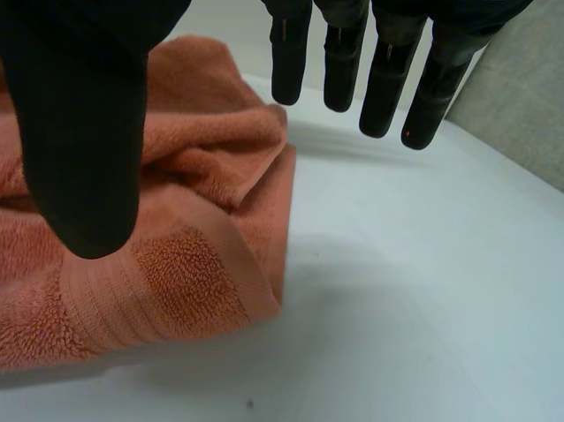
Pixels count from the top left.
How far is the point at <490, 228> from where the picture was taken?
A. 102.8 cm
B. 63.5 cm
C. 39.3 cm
C
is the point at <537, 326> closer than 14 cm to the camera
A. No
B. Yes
A
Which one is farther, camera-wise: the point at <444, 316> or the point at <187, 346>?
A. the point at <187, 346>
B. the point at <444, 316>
B
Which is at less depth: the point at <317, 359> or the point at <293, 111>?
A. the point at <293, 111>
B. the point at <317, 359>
B
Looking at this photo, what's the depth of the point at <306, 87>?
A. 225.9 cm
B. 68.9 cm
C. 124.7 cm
B
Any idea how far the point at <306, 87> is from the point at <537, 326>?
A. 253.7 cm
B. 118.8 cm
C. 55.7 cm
C
